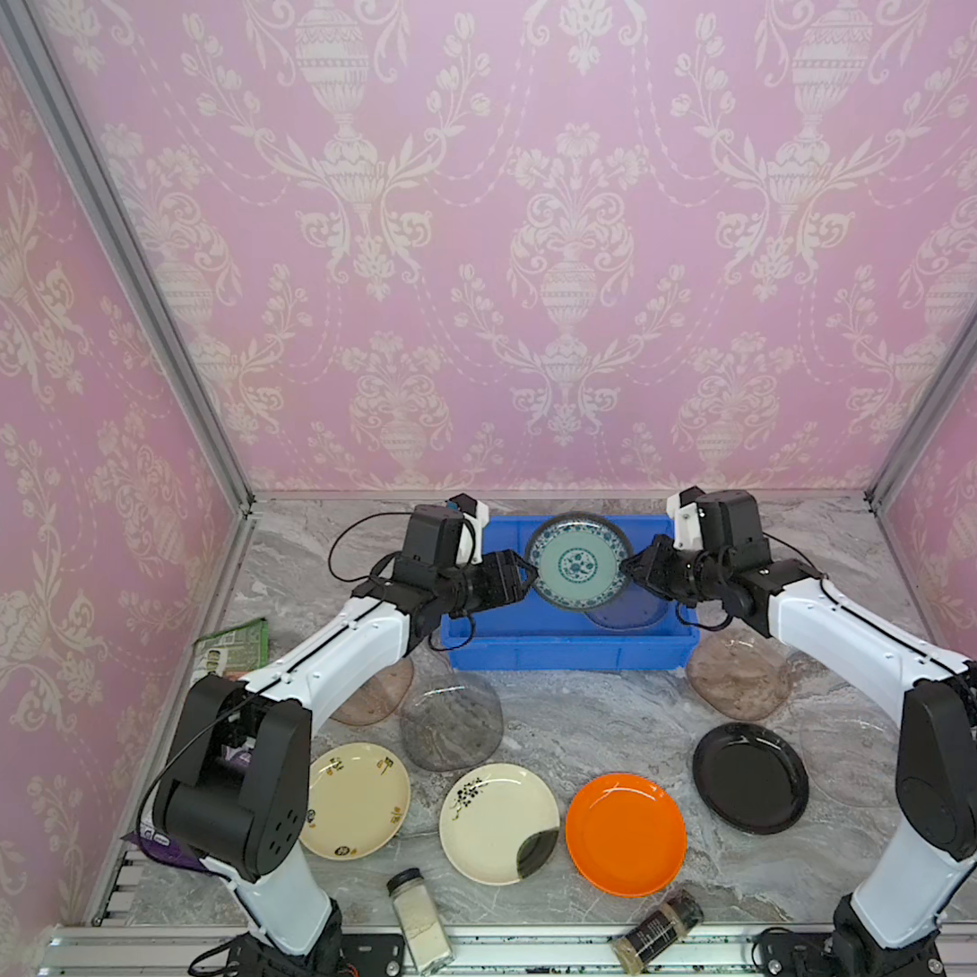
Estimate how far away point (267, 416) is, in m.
1.143
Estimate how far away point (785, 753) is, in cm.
89.0
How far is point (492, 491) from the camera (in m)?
1.273
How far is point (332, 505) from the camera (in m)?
1.234
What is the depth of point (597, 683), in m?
0.991
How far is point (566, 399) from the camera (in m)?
1.110
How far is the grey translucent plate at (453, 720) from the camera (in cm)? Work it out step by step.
Edge pixels: (401, 720), (505, 720)
Actual span: about 14.8 cm
Span in the image = 505 - 401 = 104 px
Focal length: about 670 px
Distance from the camera = focal length * actual span / span in the image = 670 * 14.8 / 104 = 95.3 cm
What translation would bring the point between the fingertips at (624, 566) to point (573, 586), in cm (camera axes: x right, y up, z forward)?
-7.1, -2.7, -0.5
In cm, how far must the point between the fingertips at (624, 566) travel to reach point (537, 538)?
12.8
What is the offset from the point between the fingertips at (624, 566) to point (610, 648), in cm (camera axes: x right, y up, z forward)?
-1.1, -12.0, 5.8
